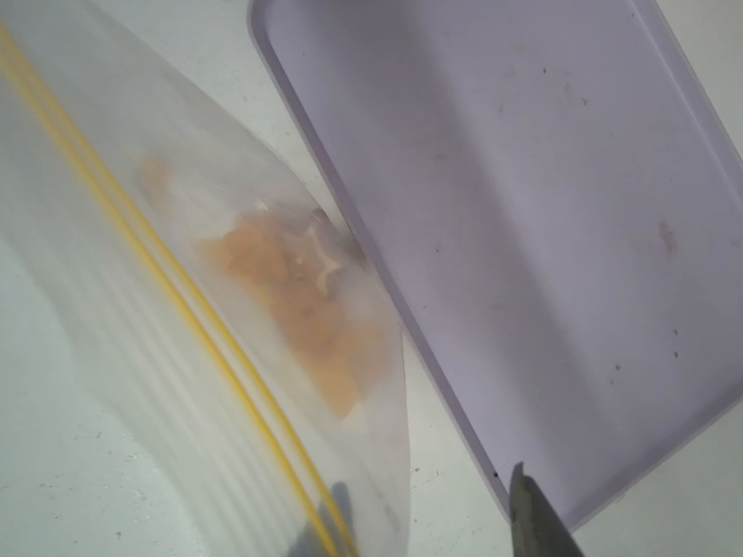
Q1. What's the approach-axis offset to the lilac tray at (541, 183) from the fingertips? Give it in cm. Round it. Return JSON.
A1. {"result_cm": 22}

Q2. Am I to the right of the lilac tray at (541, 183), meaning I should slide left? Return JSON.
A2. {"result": false}

